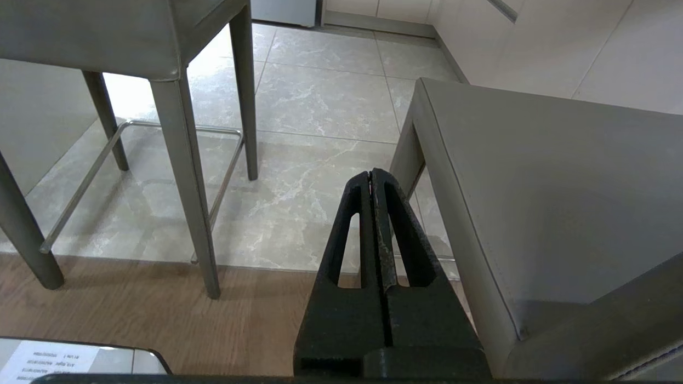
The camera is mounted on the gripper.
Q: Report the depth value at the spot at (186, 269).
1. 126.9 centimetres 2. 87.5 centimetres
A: 2
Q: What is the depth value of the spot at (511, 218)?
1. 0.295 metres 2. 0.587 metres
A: 1
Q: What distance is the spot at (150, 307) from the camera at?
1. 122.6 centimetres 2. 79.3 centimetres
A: 2
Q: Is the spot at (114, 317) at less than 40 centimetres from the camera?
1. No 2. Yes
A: 1
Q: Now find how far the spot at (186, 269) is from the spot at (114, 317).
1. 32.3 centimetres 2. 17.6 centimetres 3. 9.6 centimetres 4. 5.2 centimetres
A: 2
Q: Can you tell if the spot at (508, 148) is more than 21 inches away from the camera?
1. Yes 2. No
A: 2
